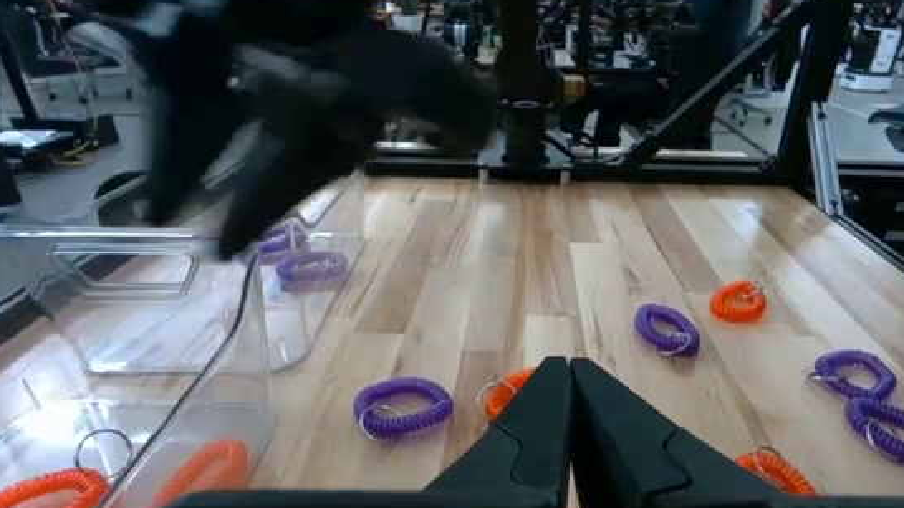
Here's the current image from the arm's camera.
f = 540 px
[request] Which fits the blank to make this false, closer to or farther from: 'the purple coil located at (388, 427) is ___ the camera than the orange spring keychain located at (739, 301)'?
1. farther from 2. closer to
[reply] 1. farther from
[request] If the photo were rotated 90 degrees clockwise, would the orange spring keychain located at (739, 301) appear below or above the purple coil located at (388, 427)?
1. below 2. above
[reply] 1. below
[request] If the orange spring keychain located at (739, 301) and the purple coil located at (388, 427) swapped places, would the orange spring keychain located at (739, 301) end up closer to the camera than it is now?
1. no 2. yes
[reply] 2. yes
